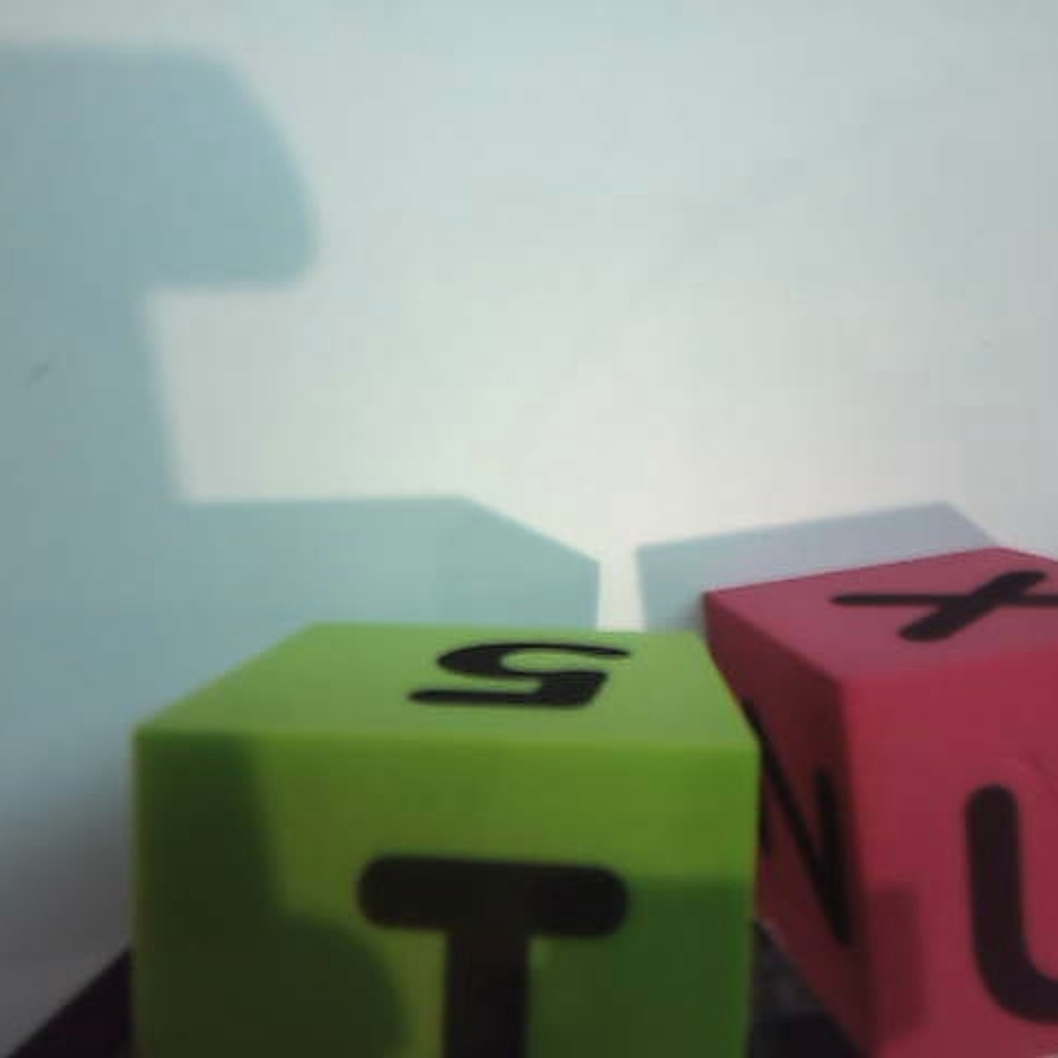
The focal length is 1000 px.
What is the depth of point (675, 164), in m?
0.147
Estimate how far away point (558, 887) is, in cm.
8.1
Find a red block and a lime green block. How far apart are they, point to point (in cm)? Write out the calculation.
Red block: pixel (1006, 732), depth ≈ 11.2 cm
Lime green block: pixel (433, 843), depth ≈ 8.1 cm
Offset in the image plane ≈ 6.0 cm
Depth offset = 11.2 - 8.1 = 3.1 cm
Distance = √(offset in the image plane² + depth offset²) = √(6.0² + 3.1²) = 6.8 cm
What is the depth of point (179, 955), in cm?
8.2
